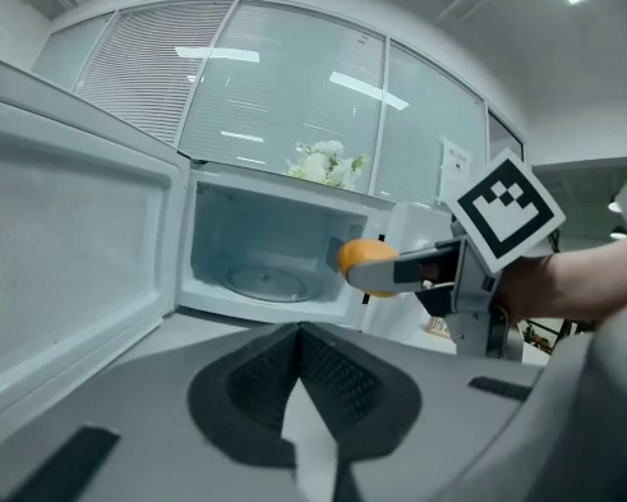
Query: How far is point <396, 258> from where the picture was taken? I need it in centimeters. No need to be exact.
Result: 17 centimeters
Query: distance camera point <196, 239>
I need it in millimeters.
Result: 309 millimeters
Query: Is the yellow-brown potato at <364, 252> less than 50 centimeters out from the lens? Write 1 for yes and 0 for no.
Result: 1
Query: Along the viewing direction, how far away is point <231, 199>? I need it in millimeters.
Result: 486 millimeters
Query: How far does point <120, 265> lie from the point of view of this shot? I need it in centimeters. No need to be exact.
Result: 15 centimeters
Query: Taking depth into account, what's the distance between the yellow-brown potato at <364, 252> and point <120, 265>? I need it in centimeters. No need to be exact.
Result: 27 centimeters
